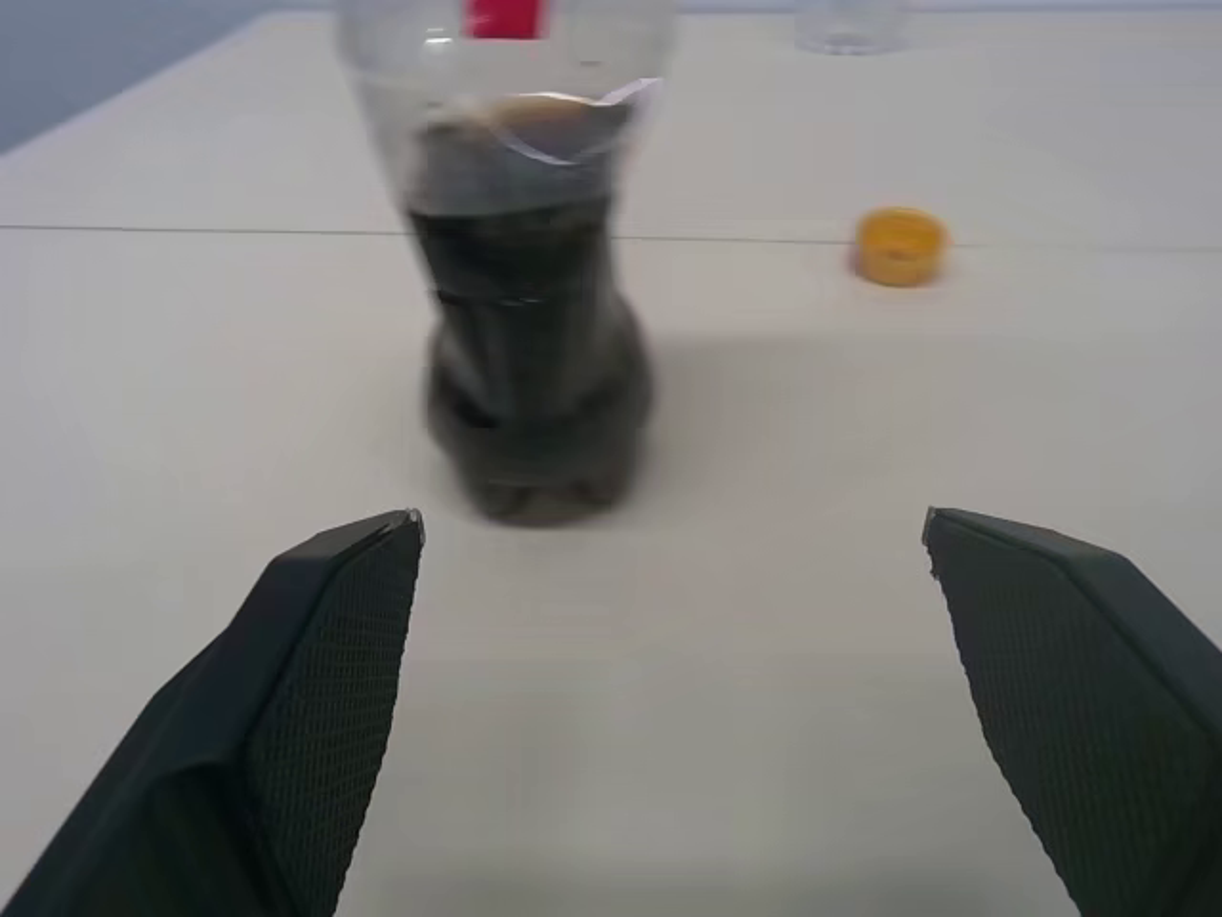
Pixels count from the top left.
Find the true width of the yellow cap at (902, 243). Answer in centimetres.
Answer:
Approximately 2.9 cm.
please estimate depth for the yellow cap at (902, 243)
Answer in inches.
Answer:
Approximately 10.8 in.
